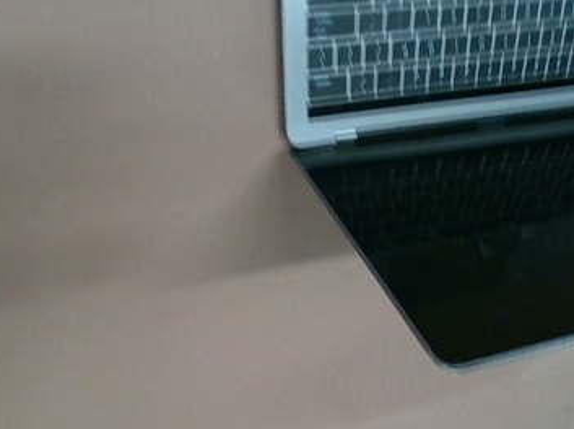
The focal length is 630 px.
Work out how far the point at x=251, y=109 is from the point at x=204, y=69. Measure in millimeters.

roughly 40 mm

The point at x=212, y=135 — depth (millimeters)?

Estimated at 399 mm.

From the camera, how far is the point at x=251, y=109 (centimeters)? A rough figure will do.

40 cm, roughly.

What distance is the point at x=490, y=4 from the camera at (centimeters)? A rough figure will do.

The camera is 42 cm from the point at x=490, y=4.

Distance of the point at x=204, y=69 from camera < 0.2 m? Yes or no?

no

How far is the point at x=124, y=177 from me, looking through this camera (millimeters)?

Roughly 391 mm from the viewpoint.

